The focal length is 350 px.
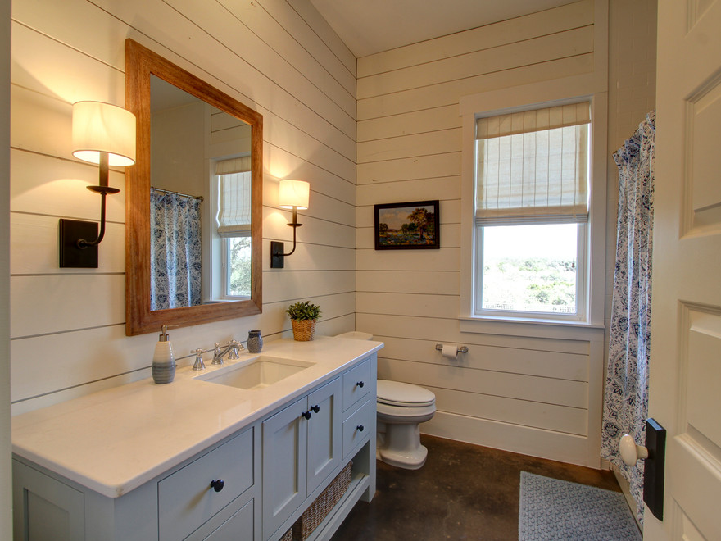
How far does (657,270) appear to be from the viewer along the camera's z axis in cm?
72

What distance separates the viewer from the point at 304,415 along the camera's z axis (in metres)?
1.32

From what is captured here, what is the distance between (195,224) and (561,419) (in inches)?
101

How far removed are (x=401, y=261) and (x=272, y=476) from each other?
1.95m

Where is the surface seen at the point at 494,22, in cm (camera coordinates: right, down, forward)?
(95, -176, 253)

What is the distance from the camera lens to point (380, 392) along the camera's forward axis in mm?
2376

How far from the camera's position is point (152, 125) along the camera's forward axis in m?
1.31

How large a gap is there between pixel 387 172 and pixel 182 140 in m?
1.74

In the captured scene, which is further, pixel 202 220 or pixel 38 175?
pixel 202 220

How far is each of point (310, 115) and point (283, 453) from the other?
198 centimetres

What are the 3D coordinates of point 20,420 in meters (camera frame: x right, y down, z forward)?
(-0.92, 0.40, 0.93)

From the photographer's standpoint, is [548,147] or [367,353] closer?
[367,353]

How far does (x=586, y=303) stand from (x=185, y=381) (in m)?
2.42

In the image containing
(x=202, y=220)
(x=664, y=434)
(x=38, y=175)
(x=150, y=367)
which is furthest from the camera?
(x=202, y=220)

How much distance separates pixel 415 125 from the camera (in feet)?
9.11

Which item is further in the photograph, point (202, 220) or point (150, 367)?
point (202, 220)

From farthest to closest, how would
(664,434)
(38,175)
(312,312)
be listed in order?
1. (312,312)
2. (38,175)
3. (664,434)

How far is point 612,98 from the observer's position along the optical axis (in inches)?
90.5

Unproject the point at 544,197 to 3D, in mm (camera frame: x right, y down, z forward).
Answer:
(1278, -504, 2497)

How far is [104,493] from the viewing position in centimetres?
68

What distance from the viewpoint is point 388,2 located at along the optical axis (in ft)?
7.67

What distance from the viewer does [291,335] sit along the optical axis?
2109 mm

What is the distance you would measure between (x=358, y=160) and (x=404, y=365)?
1.74 m
